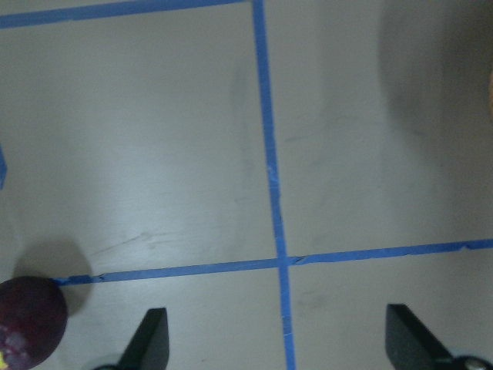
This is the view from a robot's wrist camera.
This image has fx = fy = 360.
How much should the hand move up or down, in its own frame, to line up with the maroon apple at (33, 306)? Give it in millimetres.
Go 65 mm down.
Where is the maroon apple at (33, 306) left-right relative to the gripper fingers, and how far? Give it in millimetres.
Maybe 200 mm to the left.
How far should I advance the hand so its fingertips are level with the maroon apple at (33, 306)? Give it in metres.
0.145 m forward.
